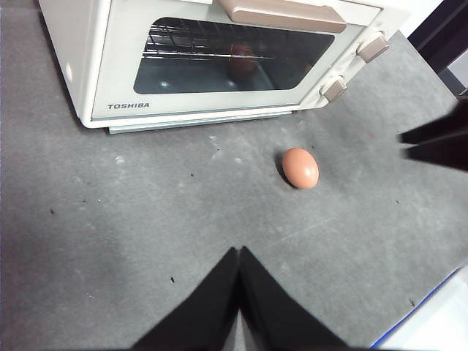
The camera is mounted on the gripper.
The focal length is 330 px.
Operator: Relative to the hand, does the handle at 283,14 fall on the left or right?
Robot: Right
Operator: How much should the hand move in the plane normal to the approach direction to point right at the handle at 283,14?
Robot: 3.4cm to the right, 9.9cm up
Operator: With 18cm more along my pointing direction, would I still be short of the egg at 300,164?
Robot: Yes
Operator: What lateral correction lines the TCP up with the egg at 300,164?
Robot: 7.8cm to the right
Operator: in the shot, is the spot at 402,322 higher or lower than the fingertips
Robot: Lower
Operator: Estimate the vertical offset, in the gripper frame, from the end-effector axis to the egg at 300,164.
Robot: 6.6cm down
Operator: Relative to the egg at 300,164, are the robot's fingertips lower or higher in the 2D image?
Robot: Lower
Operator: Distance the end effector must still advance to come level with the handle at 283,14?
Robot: 18.9cm
